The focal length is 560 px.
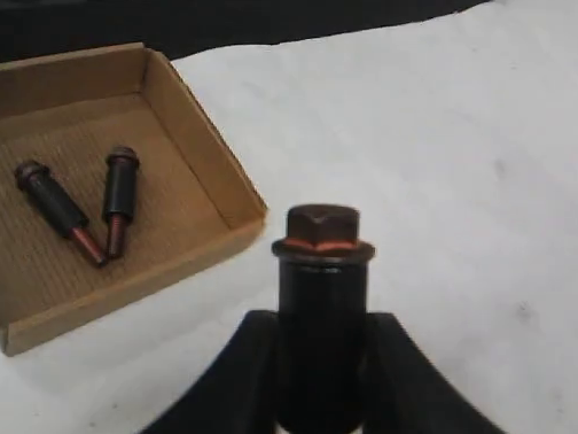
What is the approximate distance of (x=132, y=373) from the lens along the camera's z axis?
0.280m

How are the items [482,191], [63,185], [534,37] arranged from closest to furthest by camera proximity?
[63,185] → [482,191] → [534,37]

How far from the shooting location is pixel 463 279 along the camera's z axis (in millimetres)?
387

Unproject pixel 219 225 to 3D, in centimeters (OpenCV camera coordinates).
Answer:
(-4.0, 0.5, 33.1)

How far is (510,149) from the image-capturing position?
472mm

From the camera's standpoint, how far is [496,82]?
1.667ft

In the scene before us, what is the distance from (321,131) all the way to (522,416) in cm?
22.5

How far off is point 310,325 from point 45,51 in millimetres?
299

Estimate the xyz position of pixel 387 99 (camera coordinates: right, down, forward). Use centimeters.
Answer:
(7.8, -9.3, 44.2)

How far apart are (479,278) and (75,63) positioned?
29.3 cm

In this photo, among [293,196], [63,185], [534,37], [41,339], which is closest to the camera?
[41,339]

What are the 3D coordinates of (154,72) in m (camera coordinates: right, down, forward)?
(-0.082, -0.088, 0.348)

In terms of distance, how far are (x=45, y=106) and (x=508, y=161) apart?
34.9 cm

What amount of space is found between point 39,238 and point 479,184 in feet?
1.026

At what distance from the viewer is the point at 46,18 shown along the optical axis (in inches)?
13.75

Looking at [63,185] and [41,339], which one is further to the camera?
[63,185]

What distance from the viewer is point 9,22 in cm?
33.8

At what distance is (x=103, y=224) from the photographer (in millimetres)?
305

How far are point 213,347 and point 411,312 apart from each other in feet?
0.426

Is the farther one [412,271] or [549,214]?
[549,214]

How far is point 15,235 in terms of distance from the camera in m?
0.287

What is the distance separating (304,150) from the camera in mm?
385

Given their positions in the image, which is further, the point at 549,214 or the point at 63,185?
the point at 549,214
